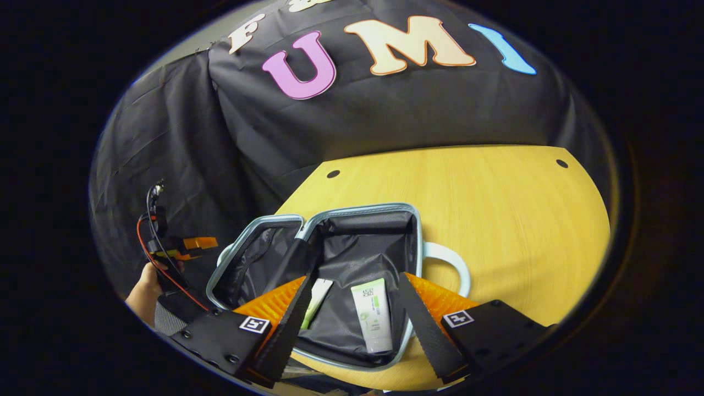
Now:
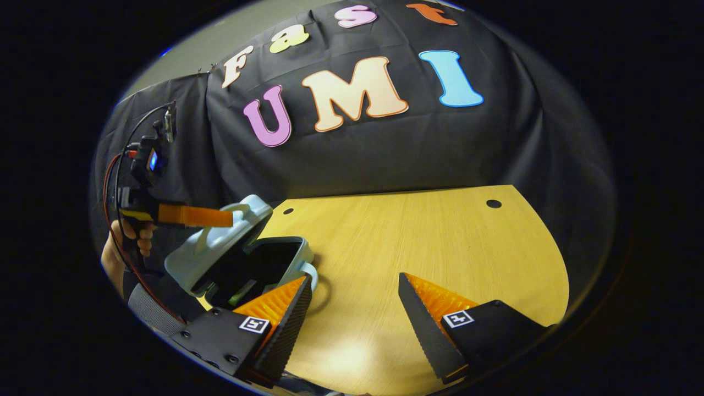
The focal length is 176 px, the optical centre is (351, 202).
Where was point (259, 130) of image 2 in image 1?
[287, 83]
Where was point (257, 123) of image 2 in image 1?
[283, 76]
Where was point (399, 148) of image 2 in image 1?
[469, 99]
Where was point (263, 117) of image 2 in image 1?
[293, 67]
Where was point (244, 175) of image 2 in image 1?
[266, 140]
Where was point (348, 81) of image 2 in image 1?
[405, 31]
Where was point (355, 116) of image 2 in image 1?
[421, 62]
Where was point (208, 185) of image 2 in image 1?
[222, 159]
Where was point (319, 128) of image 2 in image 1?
[377, 72]
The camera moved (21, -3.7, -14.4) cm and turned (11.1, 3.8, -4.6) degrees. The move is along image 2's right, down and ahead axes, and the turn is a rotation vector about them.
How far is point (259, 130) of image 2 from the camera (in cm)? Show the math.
Same point in image 1: (287, 83)
Lens distortion: too large to triangulate
Depth by eye ~ 70.0 cm
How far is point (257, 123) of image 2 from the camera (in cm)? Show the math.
Same point in image 1: (283, 76)
Lens distortion: too large to triangulate
Depth by eye ~ 68.4 cm
